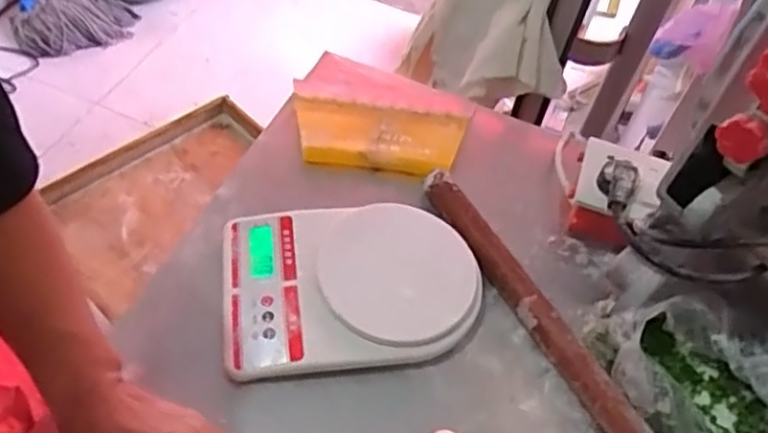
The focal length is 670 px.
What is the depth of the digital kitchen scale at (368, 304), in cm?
57.7
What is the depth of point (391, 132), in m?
0.686
